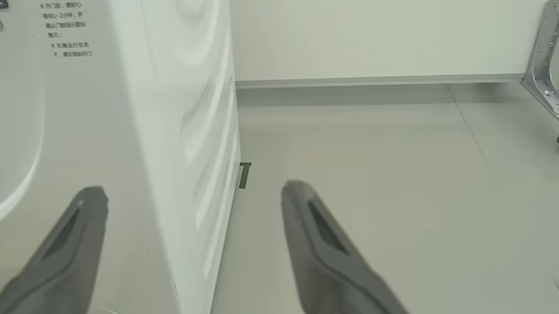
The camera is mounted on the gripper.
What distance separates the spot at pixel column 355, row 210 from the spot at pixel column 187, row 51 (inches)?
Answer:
18.2
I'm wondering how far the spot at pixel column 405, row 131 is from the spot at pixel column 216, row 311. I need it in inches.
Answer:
22.2
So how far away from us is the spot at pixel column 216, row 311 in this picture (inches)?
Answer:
24.6
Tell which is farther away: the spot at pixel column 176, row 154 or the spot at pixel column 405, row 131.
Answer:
spot at pixel column 405, row 131
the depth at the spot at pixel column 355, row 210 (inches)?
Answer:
31.2
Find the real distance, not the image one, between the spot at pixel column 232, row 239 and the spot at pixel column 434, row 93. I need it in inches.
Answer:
25.0
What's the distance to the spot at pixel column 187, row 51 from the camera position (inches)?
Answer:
17.1
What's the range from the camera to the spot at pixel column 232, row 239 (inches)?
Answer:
28.8
